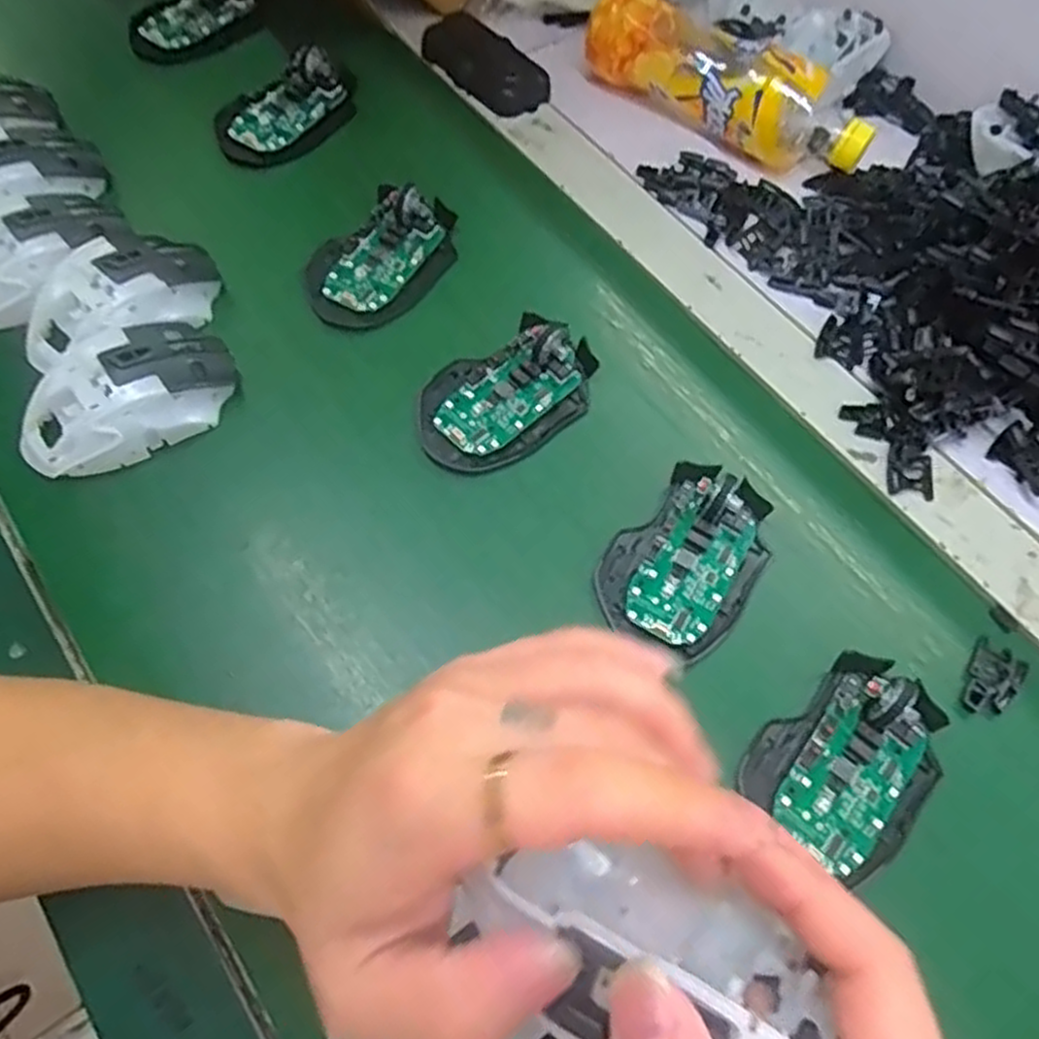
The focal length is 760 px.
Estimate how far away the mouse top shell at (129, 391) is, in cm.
42.1
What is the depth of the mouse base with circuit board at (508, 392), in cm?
44.2
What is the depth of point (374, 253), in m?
0.472
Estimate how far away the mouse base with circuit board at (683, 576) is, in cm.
40.2
